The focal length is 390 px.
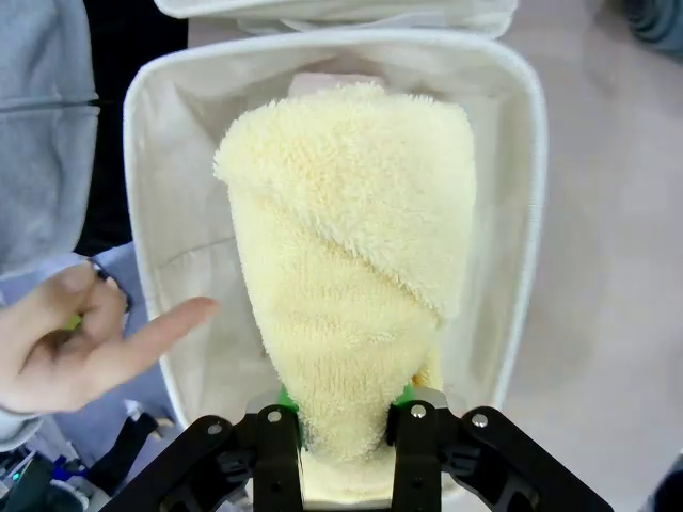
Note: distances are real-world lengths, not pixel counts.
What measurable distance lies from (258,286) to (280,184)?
2.8 centimetres

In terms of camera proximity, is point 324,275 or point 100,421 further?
point 100,421

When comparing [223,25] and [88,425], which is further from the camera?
[88,425]

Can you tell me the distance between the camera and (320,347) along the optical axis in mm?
101

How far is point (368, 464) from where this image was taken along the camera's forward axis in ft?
0.389

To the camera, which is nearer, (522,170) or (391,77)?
(522,170)

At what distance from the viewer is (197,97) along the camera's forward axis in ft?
0.753

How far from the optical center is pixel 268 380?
35.2 centimetres

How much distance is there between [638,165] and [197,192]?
342mm

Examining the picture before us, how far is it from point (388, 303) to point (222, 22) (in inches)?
12.32

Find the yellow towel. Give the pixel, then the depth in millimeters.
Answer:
(359, 268), 94 millimeters

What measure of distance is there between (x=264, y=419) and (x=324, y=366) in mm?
23

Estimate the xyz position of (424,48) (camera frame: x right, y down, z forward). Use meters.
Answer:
(0.035, -0.091, 0.146)

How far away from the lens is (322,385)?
105mm

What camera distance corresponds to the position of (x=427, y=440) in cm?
9.2

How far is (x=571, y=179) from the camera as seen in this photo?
0.260m

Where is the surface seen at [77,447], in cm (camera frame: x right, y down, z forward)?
(-207.2, 145.8, 228.4)

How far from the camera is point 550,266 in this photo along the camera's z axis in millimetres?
287
